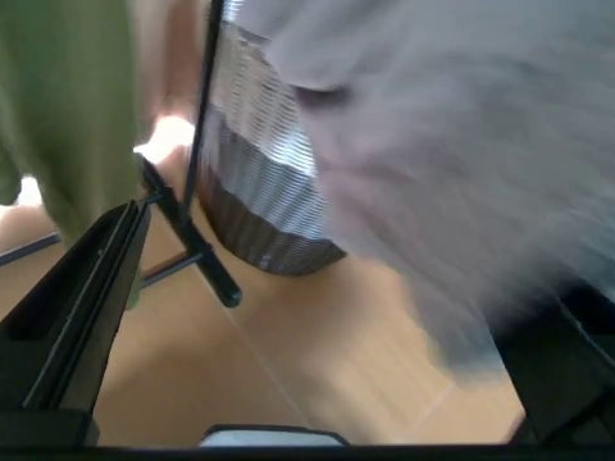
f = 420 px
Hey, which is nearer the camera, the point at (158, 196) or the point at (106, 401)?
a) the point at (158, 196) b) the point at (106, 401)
b)
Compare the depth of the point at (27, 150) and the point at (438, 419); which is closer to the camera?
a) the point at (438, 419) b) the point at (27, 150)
b)
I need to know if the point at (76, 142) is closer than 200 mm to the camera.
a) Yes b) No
b)
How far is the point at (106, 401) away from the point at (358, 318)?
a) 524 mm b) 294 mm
a)
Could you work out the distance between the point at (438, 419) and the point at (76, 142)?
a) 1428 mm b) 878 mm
b)
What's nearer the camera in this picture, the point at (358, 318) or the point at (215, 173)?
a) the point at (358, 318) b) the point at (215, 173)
b)
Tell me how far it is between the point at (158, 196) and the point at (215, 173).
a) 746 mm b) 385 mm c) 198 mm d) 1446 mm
c)
